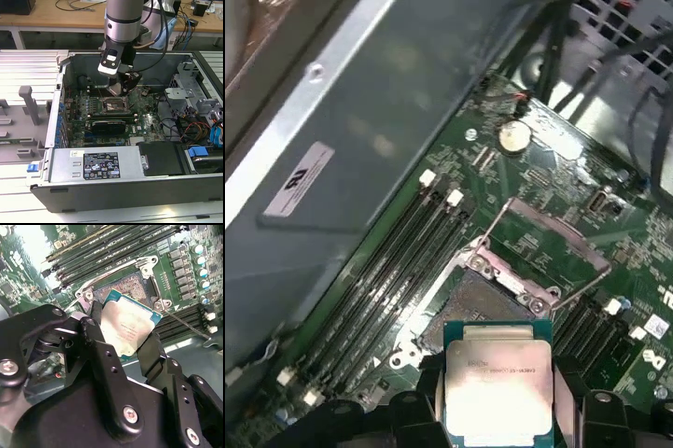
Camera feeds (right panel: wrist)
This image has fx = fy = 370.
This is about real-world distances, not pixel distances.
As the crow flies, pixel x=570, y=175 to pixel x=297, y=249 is 16.6 cm.
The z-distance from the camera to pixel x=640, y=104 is 24.4 cm.
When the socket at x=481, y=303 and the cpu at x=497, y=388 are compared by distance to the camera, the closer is the cpu.
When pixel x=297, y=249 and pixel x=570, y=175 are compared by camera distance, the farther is pixel x=570, y=175.
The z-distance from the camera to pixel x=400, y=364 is 23.8 cm.
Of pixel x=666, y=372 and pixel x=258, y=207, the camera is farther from pixel x=666, y=372.
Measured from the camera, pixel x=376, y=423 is 10.2 cm away.
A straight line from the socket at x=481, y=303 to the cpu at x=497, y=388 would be 9.3 cm long.
